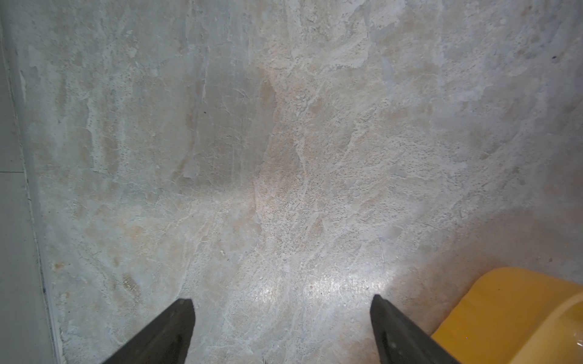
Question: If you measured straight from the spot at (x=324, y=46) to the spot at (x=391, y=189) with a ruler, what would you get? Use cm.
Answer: About 13.7cm.

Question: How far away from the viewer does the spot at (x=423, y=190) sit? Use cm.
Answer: About 19.3cm.

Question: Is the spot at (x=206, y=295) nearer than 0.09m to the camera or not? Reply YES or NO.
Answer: NO.

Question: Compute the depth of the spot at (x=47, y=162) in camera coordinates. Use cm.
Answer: About 18.4cm.

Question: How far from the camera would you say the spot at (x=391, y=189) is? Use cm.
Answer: About 19.2cm.

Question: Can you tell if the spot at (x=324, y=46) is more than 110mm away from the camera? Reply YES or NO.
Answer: YES.

